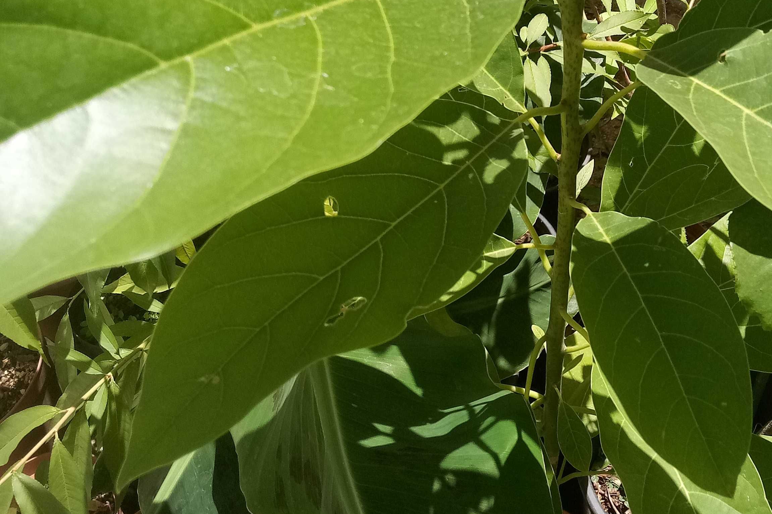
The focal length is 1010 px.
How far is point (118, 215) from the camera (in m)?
0.260
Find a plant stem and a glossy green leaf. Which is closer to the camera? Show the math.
Plant stem: pixel (569, 120), depth: about 47.9 cm
Glossy green leaf: pixel (324, 271), depth: about 40.2 cm
Depths: 40.2 < 47.9
Closer: glossy green leaf
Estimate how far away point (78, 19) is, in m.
0.281
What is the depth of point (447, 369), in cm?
59.2
